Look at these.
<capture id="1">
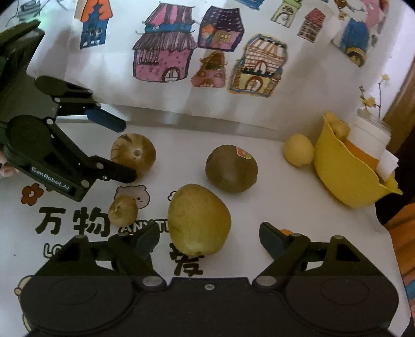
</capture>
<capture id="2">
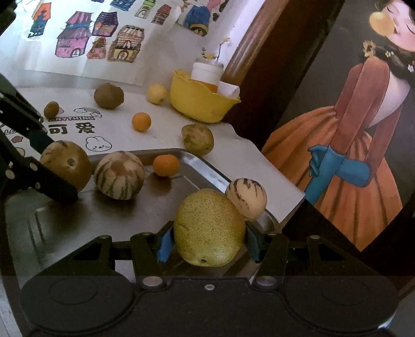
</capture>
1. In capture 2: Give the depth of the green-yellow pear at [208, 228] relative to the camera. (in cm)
11.7
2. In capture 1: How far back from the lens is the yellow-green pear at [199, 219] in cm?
14.7
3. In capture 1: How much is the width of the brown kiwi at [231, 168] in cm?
6.3
